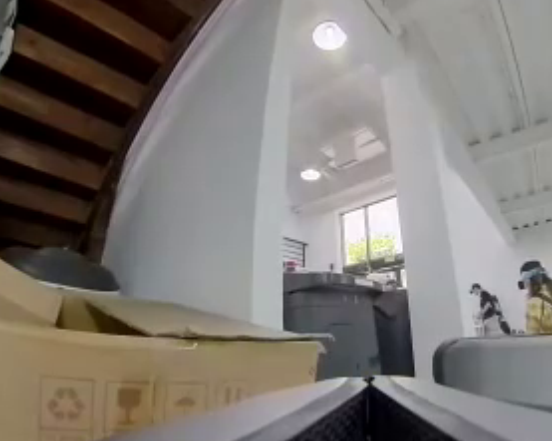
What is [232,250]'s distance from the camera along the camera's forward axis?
811 mm

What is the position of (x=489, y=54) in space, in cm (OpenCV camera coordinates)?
(149.0, -126.5, 167.0)

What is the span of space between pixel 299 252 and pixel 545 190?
3954mm

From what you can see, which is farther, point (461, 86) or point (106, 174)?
point (461, 86)

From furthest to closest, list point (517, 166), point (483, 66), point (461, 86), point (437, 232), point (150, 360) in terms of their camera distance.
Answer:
point (517, 166)
point (461, 86)
point (483, 66)
point (437, 232)
point (150, 360)

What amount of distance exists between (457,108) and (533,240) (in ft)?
12.061

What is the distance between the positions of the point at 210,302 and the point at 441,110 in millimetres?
2175

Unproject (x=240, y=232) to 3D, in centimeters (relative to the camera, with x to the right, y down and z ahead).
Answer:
(-9.4, 3.1, 80.2)

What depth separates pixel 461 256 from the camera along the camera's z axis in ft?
3.927

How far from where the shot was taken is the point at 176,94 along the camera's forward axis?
1.803m

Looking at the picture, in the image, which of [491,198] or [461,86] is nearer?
[461,86]

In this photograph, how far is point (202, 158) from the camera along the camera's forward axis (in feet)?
3.775

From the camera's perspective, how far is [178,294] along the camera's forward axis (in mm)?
1007

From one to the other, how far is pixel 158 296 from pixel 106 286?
21.6 centimetres

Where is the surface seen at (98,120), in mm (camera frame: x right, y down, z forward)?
(-1039, -556, 1678)

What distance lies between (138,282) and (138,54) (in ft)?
3.694

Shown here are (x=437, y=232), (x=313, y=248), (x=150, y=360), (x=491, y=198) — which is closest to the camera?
(x=150, y=360)

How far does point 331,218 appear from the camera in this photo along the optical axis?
452.0 cm

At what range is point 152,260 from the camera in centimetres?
127.7

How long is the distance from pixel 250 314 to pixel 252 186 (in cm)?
33.0

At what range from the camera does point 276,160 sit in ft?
2.858

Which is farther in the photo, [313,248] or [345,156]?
[313,248]

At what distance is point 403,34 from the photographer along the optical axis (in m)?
1.612
